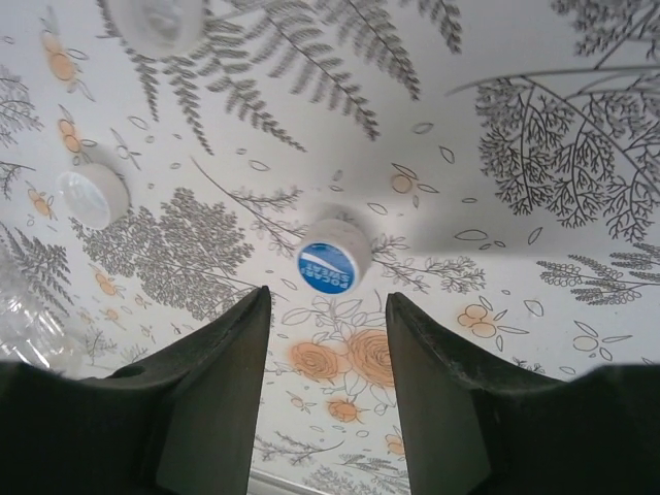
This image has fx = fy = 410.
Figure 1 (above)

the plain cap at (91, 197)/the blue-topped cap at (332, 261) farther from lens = plain cap
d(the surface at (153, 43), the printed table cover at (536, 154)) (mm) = 139
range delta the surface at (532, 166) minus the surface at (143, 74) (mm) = -34
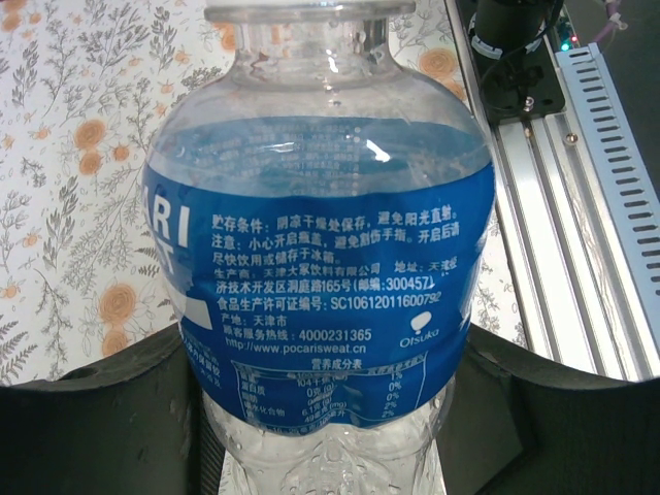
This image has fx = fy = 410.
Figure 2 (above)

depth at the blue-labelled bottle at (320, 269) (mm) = 55
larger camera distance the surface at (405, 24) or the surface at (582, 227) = surface at (405, 24)
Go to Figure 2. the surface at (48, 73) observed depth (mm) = 518
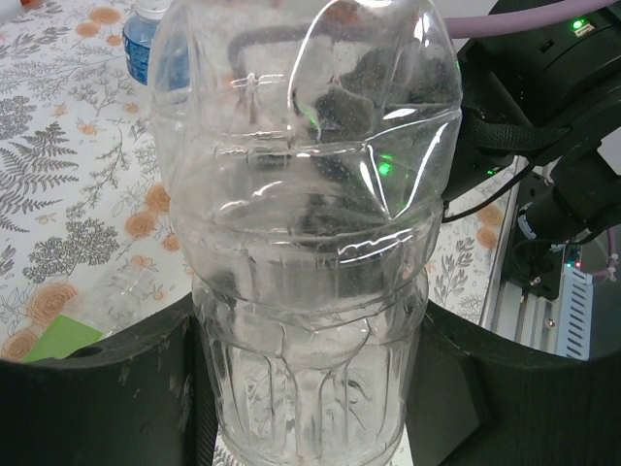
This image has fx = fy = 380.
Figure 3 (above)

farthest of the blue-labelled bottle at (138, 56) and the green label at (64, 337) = blue-labelled bottle
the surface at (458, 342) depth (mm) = 79
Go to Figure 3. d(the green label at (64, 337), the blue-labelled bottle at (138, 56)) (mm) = 266
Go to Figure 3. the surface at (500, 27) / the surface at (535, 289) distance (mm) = 393
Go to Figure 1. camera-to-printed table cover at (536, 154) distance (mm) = 127
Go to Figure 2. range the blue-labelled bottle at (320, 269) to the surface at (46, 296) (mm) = 466
